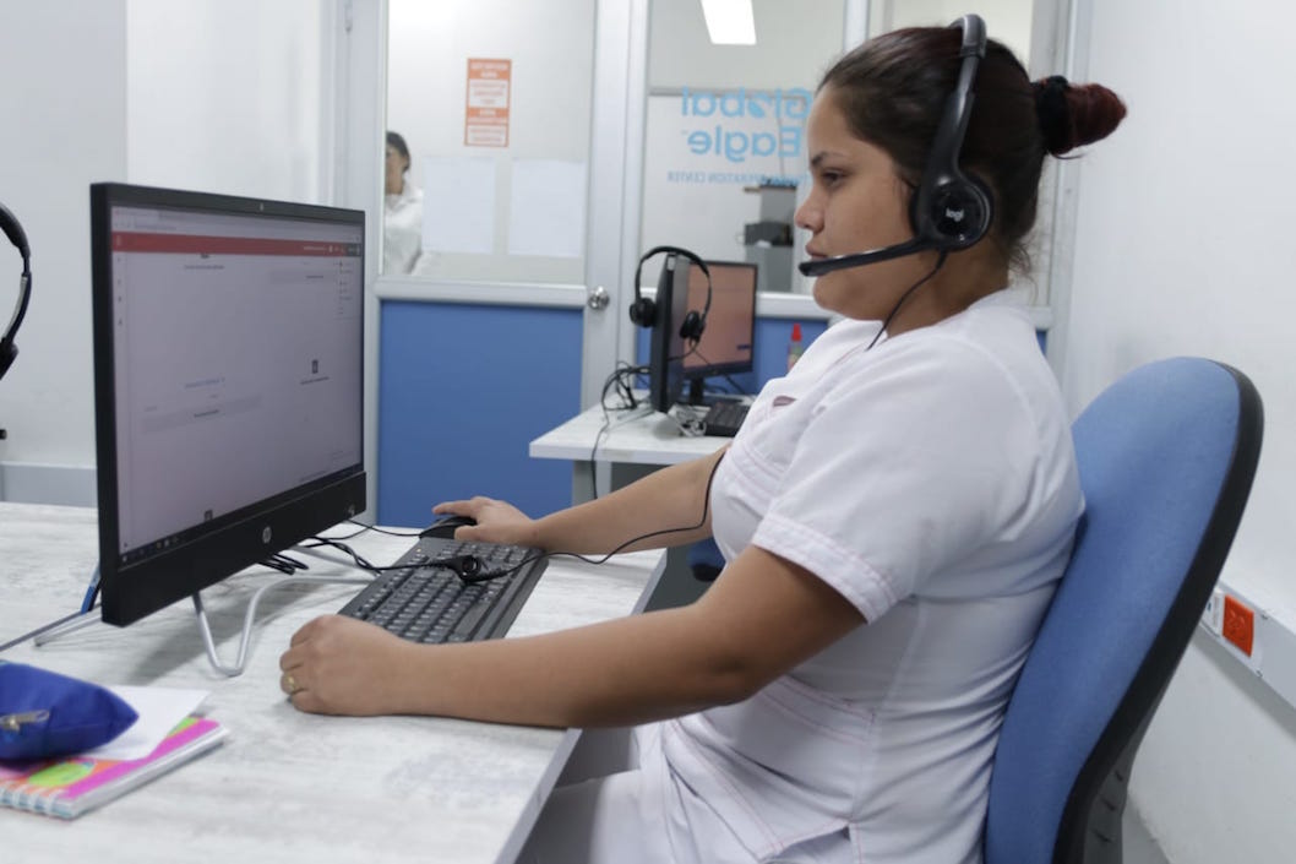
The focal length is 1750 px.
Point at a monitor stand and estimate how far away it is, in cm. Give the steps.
Location: (202, 621)
Opposite edges: (5, 645), (371, 580)
Size in pixels = sqrt((371 - 5)**2 + (645 - 580)**2) = 372 px
True size ~ 30.3 cm
Distance = focal length * true size / size in pixels = 1750 * 30.3 / 372 = 142.5 cm
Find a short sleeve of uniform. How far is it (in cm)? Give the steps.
Location: (902, 469)
Opposite edges: (799, 563), (1006, 371)
Size in pixels = sqrt((1006 - 799)**2 + (563 - 371)**2) = 282 px
True size ~ 19.7 cm
Distance = focal length * true size / size in pixels = 1750 * 19.7 / 282 = 122.3 cm
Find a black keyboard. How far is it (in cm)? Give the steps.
Location: (448, 594)
Opposite edges: (339, 613), (539, 576)
Size in pixels = sqrt((539 - 339)**2 + (613 - 576)**2) = 203 px
True size ~ 17.6 cm
Distance = focal length * true size / size in pixels = 1750 * 17.6 / 203 = 151.7 cm
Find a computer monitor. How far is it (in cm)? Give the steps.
Location: (219, 385)
Opposite edges: (196, 592), (243, 199)
Size in pixels = sqrt((243 - 196)**2 + (592 - 199)**2) = 396 px
True size ~ 31.8 cm
Distance = focal length * true size / size in pixels = 1750 * 31.8 / 396 = 140.5 cm
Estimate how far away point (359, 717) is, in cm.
128.7
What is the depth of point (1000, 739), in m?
1.303
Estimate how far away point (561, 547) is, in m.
1.721
